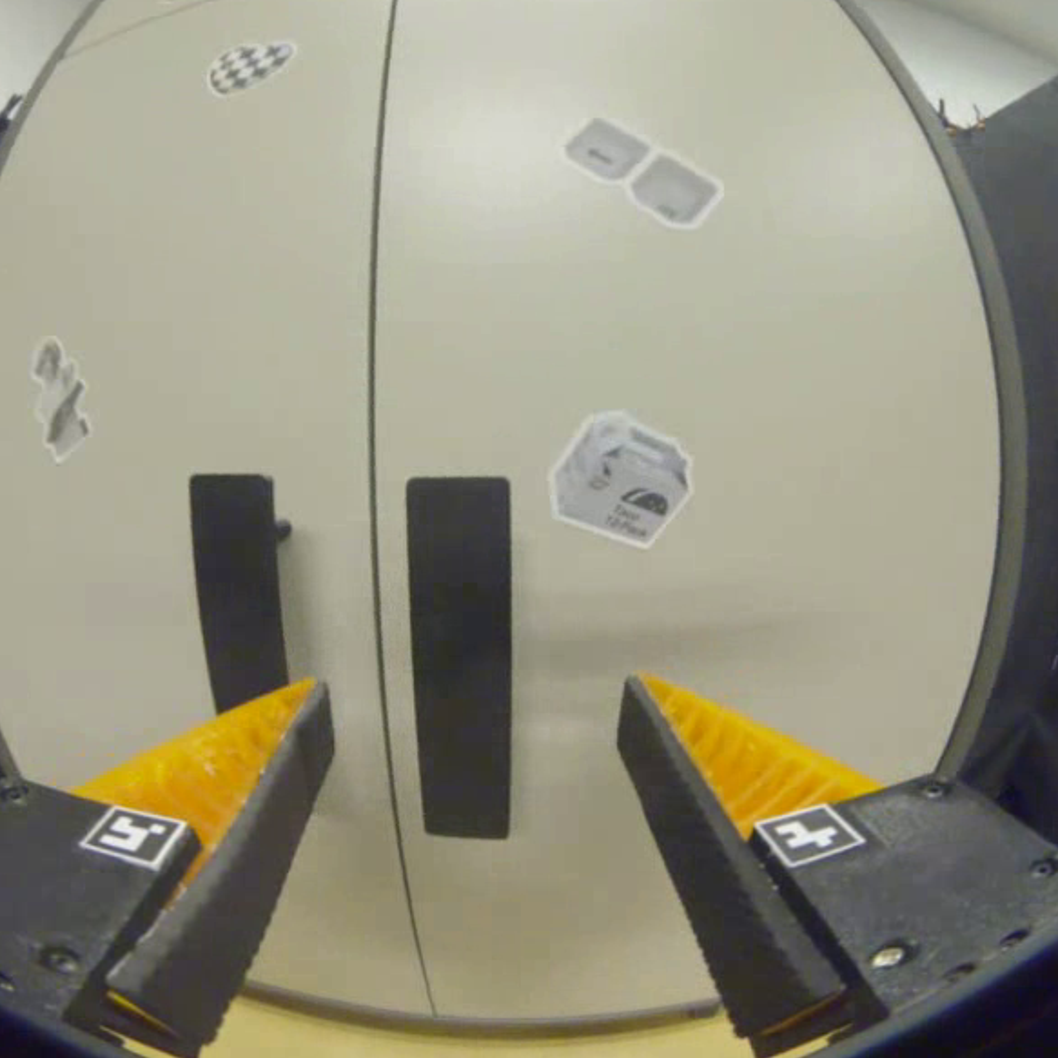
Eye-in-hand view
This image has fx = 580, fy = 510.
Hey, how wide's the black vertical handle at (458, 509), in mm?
30 mm
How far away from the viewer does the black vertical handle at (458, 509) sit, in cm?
16.7 cm
